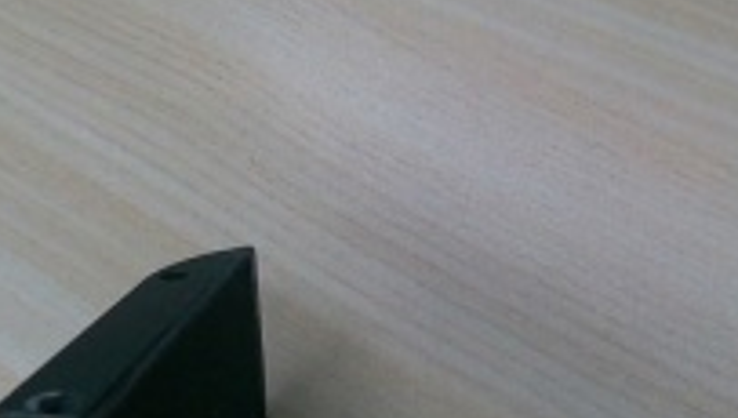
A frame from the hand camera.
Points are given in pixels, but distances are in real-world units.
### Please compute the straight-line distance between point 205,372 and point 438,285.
1.7 in

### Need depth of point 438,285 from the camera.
4.3 in

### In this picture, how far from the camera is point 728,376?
3.8 in

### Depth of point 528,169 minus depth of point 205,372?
1.7 in

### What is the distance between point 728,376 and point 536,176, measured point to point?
1.6 in

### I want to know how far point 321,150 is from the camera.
4.9 in

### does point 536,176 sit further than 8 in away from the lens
no

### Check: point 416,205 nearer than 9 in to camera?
yes

